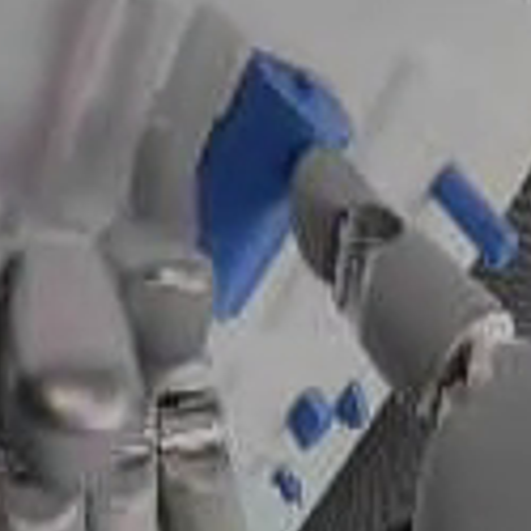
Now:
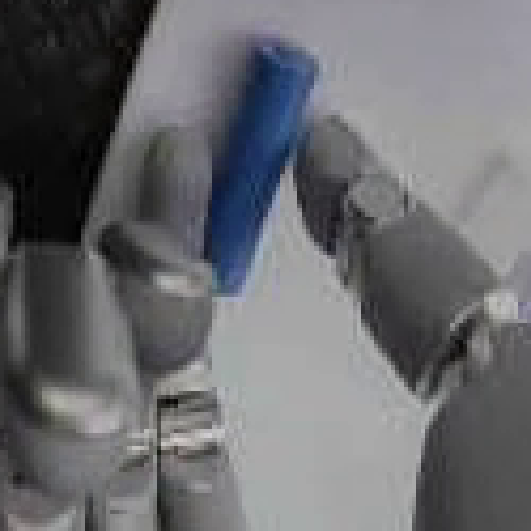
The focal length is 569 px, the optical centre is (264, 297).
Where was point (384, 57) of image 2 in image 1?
out of view
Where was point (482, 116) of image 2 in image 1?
out of view
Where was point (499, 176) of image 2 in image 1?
out of view
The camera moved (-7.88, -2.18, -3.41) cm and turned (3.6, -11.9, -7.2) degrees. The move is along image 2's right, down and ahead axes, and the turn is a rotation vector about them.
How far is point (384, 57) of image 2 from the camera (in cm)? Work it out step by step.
Same point in image 1: out of view, so can't triangulate
Depth by eye: about 13.2 cm
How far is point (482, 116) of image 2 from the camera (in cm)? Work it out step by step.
Same point in image 1: out of view, so can't triangulate
Depth by eye: about 15.2 cm
